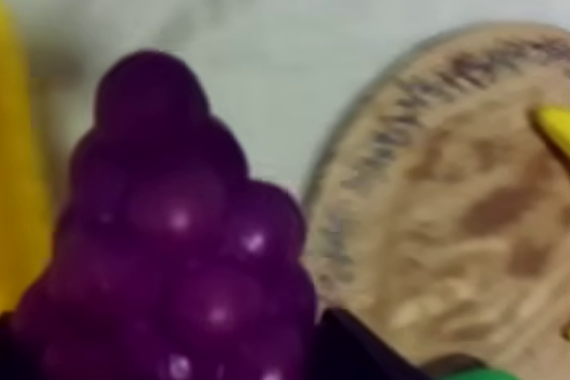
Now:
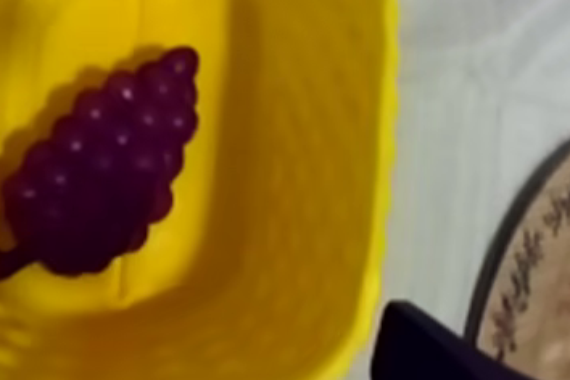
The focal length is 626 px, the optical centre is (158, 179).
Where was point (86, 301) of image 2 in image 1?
out of view
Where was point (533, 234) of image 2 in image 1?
[337, 203]
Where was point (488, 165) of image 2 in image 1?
[271, 147]
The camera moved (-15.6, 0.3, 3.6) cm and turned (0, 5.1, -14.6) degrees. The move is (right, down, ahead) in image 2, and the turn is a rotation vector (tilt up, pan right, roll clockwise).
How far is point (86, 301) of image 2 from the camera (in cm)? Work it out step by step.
Match in image 1: out of view, so can't triangulate
Depth by eye ≈ 31.5 cm
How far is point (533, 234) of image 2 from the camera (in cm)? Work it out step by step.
Match in image 1: (337, 203)
Lens distortion: too large to triangulate
Depth by eye ≈ 31.8 cm
